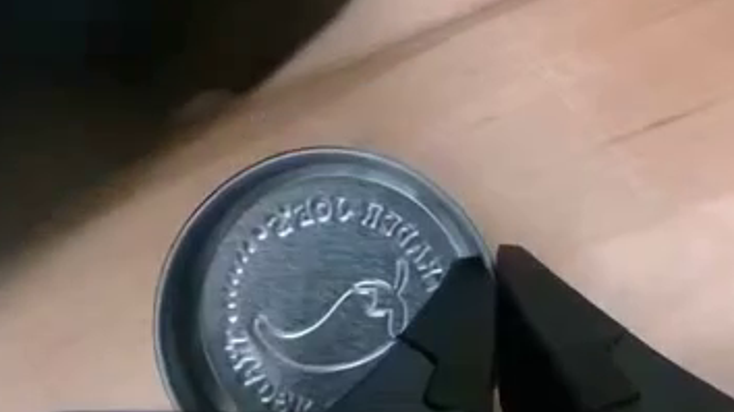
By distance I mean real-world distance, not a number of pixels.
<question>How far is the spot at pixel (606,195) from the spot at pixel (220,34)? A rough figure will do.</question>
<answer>3 inches.</answer>
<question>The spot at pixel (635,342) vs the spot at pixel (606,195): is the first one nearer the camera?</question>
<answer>Yes.</answer>
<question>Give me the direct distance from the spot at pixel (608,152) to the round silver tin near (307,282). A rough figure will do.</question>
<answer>2 inches.</answer>
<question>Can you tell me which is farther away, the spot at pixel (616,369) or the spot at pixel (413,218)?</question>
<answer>The spot at pixel (413,218).</answer>
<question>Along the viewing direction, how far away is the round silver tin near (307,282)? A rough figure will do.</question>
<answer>4 inches.</answer>
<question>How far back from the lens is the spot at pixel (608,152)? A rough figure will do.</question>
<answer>4 inches.</answer>
